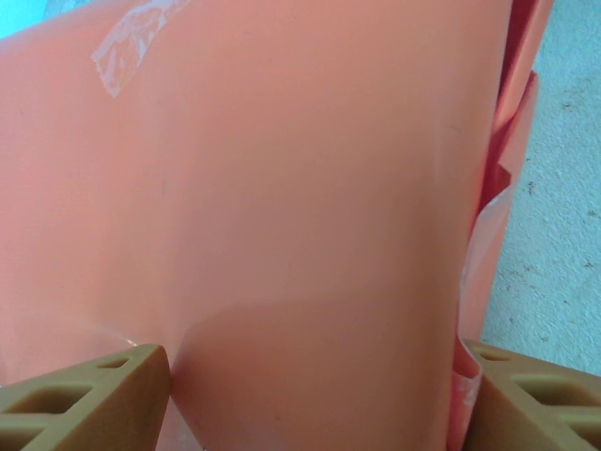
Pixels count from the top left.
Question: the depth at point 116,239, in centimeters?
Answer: 10.8 centimeters or so.

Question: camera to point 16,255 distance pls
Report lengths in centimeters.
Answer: 13.0 centimeters.

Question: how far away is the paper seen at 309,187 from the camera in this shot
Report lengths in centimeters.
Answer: Roughly 8.2 centimeters from the viewpoint.

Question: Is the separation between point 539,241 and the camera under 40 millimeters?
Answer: no

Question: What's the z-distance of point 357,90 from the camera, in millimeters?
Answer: I'd say 81 millimeters.

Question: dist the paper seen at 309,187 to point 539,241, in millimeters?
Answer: I get 79 millimeters.

